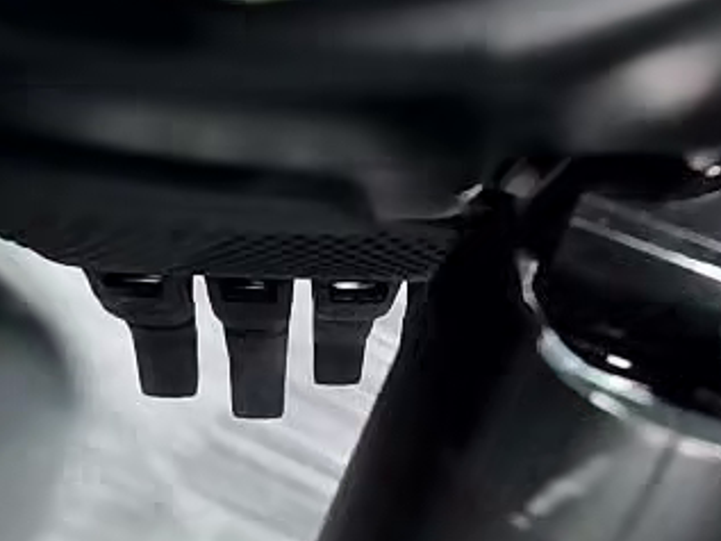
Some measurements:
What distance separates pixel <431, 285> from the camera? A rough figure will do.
8 centimeters.

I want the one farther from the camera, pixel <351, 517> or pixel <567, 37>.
Pixel <351, 517>.

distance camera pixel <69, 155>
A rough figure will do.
6 centimeters.

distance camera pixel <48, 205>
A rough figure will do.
7 centimeters.

